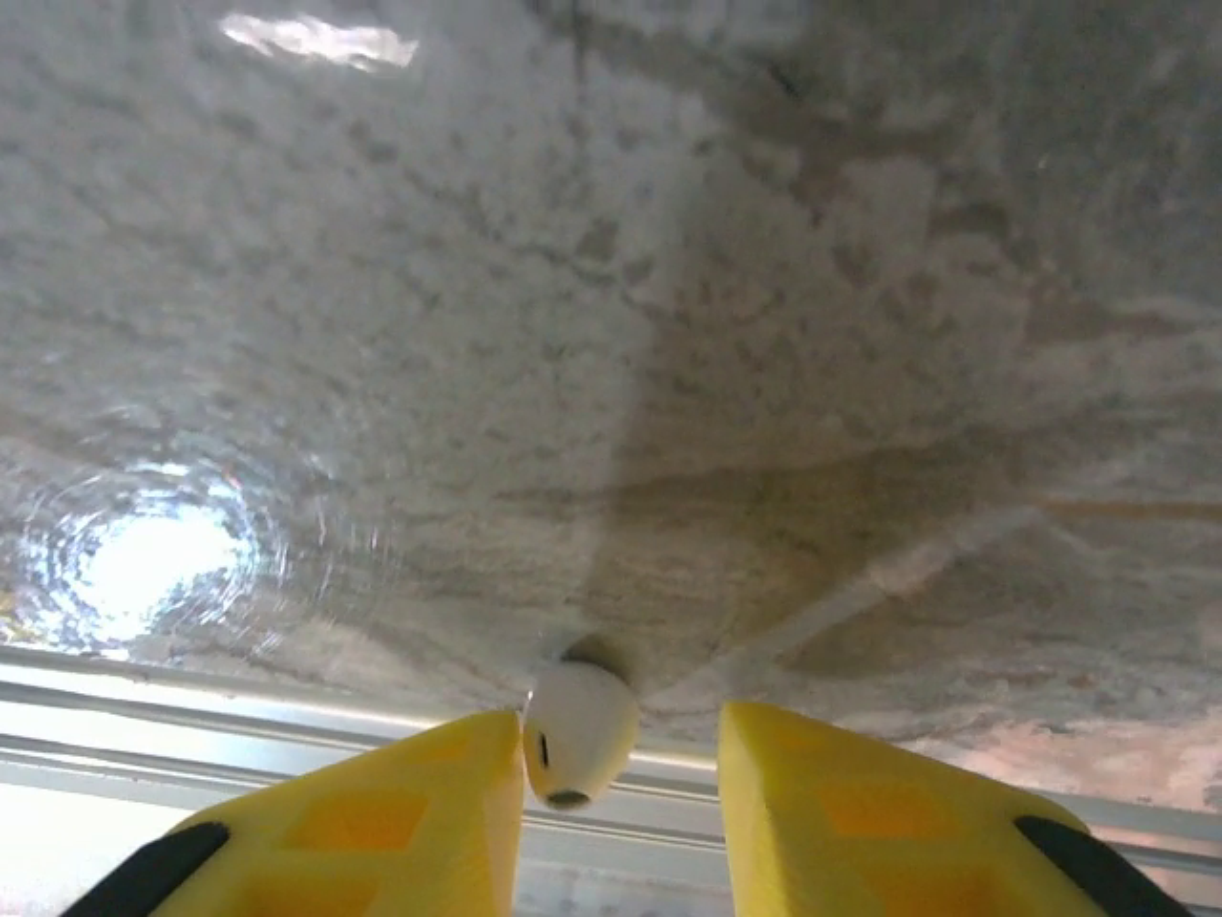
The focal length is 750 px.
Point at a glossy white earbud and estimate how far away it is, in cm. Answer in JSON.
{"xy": [583, 715], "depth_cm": 8.9}
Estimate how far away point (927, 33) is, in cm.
3.6
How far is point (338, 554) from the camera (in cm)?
7.9
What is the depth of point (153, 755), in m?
0.148
